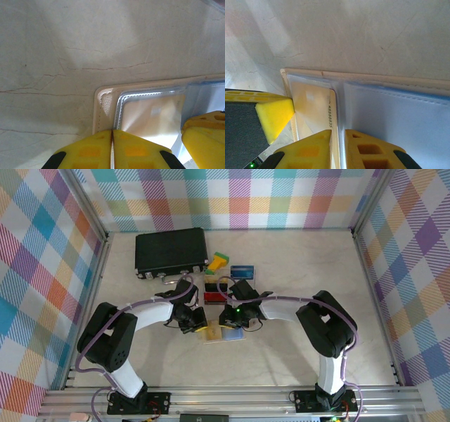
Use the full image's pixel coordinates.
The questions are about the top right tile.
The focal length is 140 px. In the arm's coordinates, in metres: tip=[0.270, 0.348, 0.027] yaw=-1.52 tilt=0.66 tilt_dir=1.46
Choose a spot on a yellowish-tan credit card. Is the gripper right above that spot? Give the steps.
Yellowish-tan credit card: pixel (317, 105)
Going straight down, the gripper lands at: (347, 128)
Gap right in the image ≈ -0.030 m
Gap up in the image ≈ 0.010 m
Image right, in the arm's axes = (cos(yaw), sin(yaw)) = (cos(-1.52), sin(-1.52)) = (0.051, -0.999)
Image up, in the arm's axes = (-sin(yaw), cos(yaw)) = (0.999, 0.051)
Move = gap right * image right + gap up * image up = -0.030 * (0.051, -0.999) + 0.010 * (0.999, 0.051) = (0.008, 0.030) m
Target = tip + move = (0.270, 0.348) + (0.008, 0.030) = (0.278, 0.378) m
Distance to move = sqrt(0.008^2 + 0.030^2) = 0.031 m
Lined up (within 0.02 m)? 0.031 >= 0.02, so no
